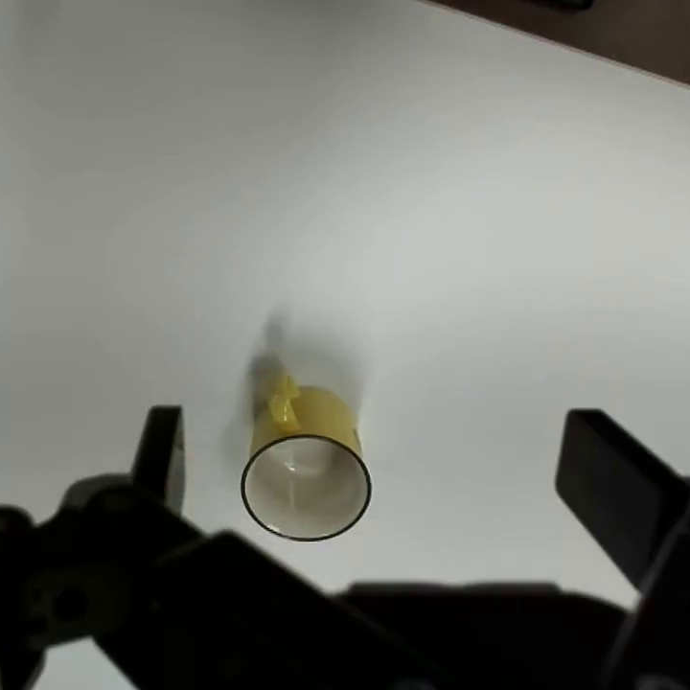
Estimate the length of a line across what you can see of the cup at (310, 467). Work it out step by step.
Real size ≈ 12.1 cm
Opposite edges: (294, 540), (327, 390)
Size in pixels = √((327 - 294)² + (540 - 390)²) = 154 px
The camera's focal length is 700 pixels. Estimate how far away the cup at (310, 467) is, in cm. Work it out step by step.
Depth = focal length × real size / size in pixels = 700 × 12.1 / 154 = 55.0 cm
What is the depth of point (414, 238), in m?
0.523
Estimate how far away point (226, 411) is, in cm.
60.1
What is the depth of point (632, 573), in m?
0.133
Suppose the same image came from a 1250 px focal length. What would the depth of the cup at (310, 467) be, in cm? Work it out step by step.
Depth = focal length × real size / size in pixels = 1250 × 12.1 / 154 = 98.2 cm
